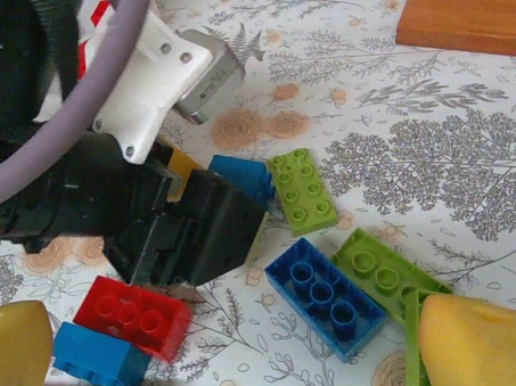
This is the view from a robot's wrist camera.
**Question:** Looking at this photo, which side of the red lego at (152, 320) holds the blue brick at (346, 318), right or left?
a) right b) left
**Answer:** a)

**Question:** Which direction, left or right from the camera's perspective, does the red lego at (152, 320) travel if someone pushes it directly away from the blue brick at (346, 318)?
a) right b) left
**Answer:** b)

